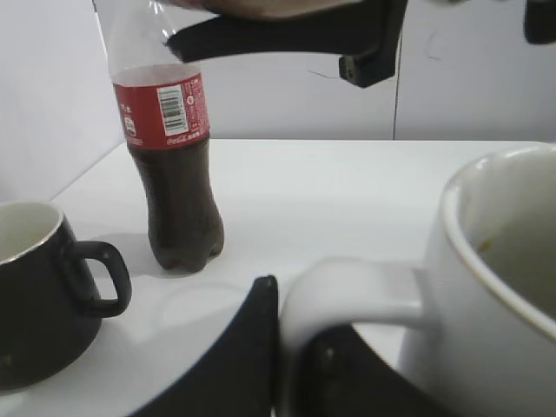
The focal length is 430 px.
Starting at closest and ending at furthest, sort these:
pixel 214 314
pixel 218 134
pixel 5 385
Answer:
pixel 5 385
pixel 214 314
pixel 218 134

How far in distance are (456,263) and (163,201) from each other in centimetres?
27.7

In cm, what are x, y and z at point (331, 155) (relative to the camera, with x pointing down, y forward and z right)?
(-4.8, 54.7, 6.8)

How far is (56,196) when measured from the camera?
485 mm

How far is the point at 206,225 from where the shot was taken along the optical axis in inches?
13.52

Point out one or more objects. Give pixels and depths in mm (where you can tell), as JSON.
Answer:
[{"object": "red-labelled cola bottle", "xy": [175, 174], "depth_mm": 312}, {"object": "handle", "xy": [347, 287]}]

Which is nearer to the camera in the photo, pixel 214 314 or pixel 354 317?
pixel 354 317

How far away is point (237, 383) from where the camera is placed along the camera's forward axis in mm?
69

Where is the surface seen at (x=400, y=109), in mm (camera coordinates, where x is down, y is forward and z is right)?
(-115, 591, 168)

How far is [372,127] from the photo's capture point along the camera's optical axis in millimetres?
607

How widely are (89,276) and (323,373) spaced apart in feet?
0.851

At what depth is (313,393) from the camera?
2.96 inches

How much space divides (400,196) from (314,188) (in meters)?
0.091

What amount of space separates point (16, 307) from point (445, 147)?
489mm

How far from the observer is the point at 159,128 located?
29.0 cm

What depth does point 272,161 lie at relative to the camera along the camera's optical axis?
540 millimetres

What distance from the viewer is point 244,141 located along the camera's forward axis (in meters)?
0.610

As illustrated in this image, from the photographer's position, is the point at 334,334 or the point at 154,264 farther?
the point at 154,264
